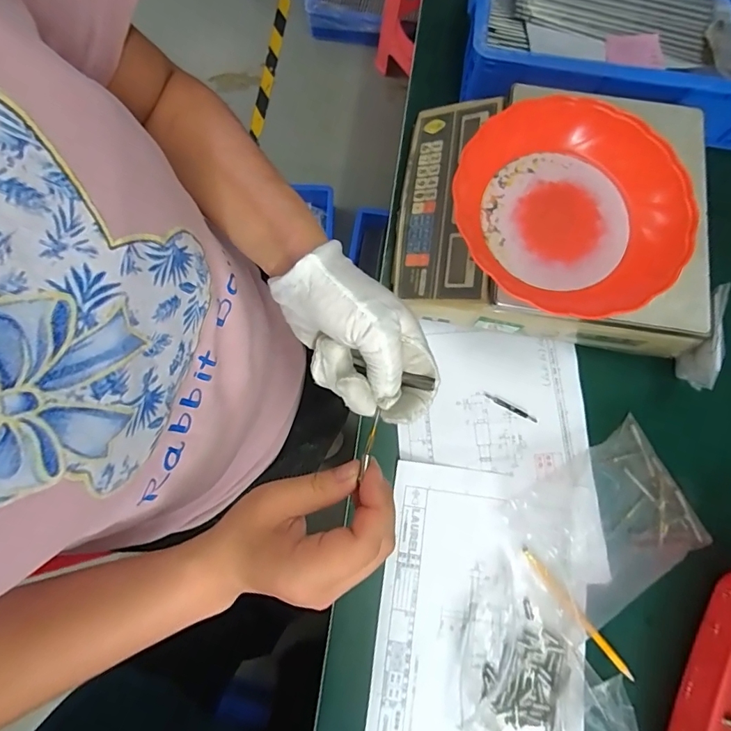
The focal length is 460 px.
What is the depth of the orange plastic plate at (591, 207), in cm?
43.9
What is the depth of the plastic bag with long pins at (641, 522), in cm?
49.3
